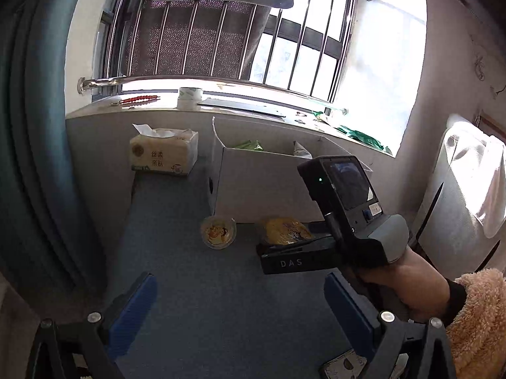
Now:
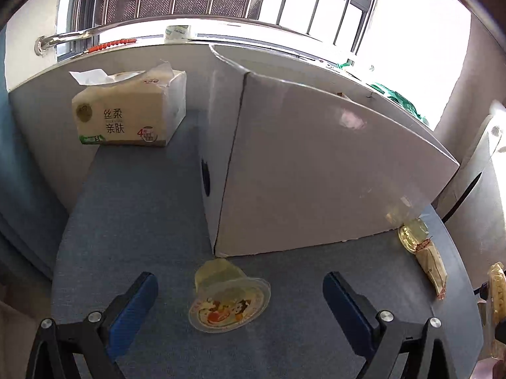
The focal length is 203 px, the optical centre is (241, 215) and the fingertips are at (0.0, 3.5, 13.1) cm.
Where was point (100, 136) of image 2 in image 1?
[146, 166]
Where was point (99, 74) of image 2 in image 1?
[147, 128]
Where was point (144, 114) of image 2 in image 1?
[176, 157]
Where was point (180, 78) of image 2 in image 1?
[195, 136]
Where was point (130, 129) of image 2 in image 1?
[167, 164]
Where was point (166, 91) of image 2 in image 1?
[188, 145]
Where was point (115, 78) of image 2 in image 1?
[156, 132]
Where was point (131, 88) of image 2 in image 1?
[169, 141]
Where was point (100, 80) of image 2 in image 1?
[148, 132]
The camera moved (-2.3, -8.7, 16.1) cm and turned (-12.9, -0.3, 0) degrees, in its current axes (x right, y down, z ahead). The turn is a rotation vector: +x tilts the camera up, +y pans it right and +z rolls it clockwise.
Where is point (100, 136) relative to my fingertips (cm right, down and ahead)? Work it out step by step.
Match in image 1: (146, 166)
Lens distortion: too large to triangulate
Depth by eye ≈ 19.2 cm
Right of the camera ≈ -17.5 cm
Down from the camera ≈ -9.8 cm
Offset = (right, down, depth) - fingertips = (-17.5, -9.8, 19.2) - (0.0, 3.5, 13.1) = (-17.5, -13.3, 6.1) cm
Between the fingers? no
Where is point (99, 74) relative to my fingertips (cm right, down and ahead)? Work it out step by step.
Match in image 1: (147, 128)
Lens distortion: too large to triangulate
Depth by eye ≈ 15.3 cm
Right of the camera ≈ -17.1 cm
Down from the camera ≈ -17.1 cm
Offset = (right, down, depth) - fingertips = (-17.1, -17.1, 15.3) - (0.0, 3.5, 13.1) = (-17.1, -20.6, 2.2) cm
Between the fingers? no
